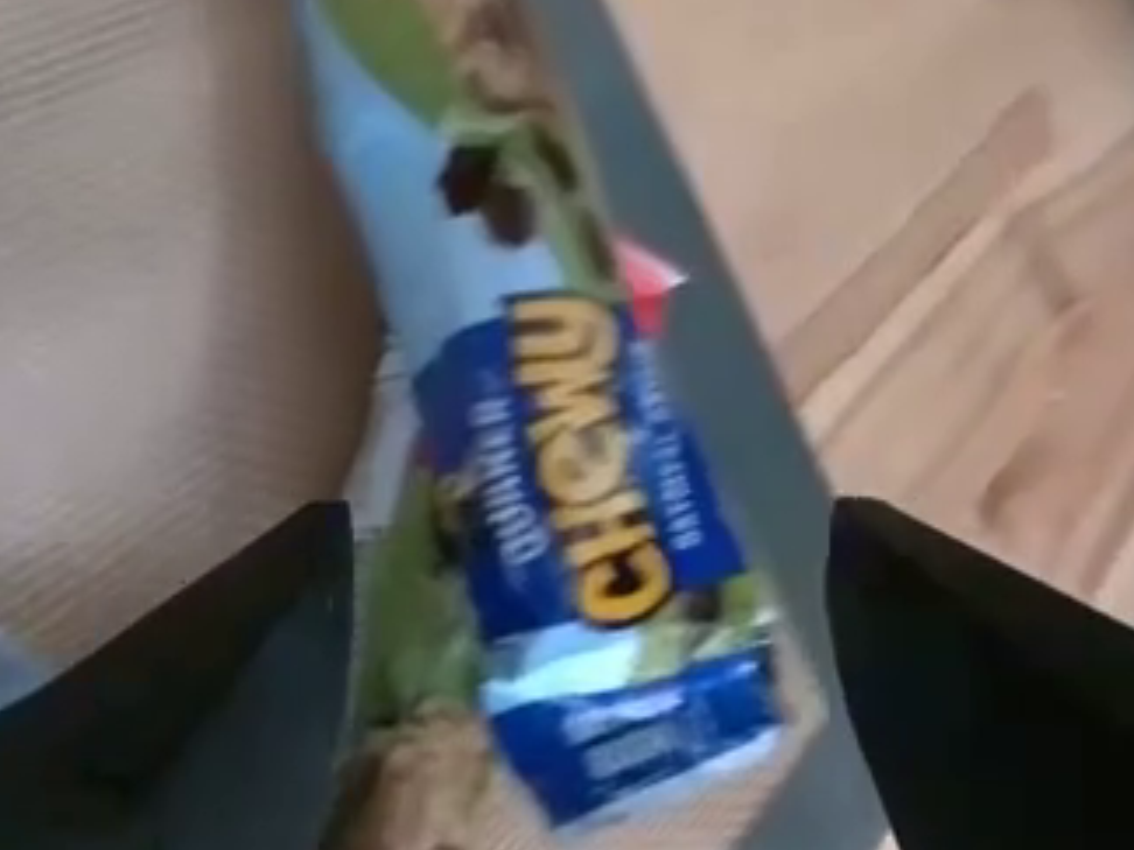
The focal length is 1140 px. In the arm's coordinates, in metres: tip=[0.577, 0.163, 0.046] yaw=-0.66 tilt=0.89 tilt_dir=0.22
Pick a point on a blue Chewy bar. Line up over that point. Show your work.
Blue Chewy bar: pixel (554, 470)
Where the gripper would land: (585, 543)
Offset right in the image ≈ -0.003 m
Offset up in the image ≈ 0.007 m
Image right, in the arm's axes = (cos(yaw), sin(yaw)) = (cos(-0.66), sin(-0.66)) = (0.790, -0.613)
Image up, in the arm's axes = (-sin(yaw), cos(yaw)) = (0.613, 0.790)
Move = offset right × image right + offset up × image up = -0.003 × (0.790, -0.613) + 0.007 × (0.613, 0.790) = (0.002, 0.007) m
Target = tip + move = (0.577, 0.163) + (0.002, 0.007) = (0.579, 0.170) m
Distance to move = √(0.002² + 0.007²) = 0.007 m
Lined up before the move (within 0.02 m)? 0.007 < 0.02, so yes
